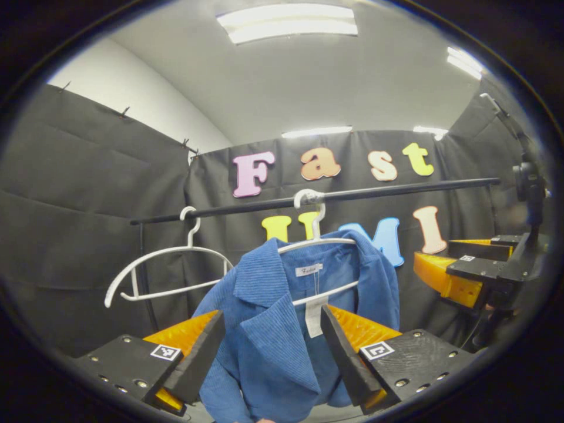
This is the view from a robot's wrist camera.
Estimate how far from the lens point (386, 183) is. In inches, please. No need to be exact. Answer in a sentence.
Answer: Measured from the camera, point (386, 183) is 40 inches away.
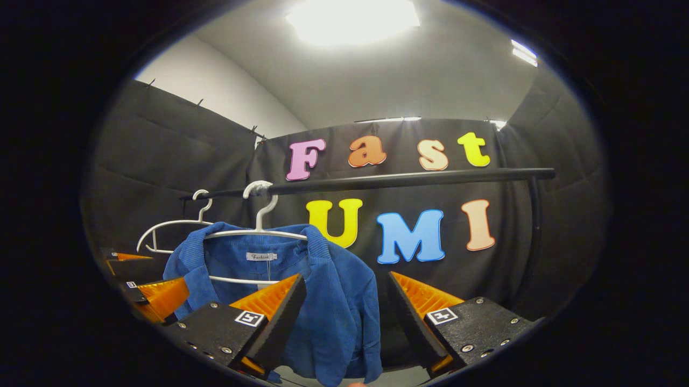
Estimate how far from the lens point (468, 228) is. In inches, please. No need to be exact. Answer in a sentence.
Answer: Measured from the camera, point (468, 228) is 28 inches away.
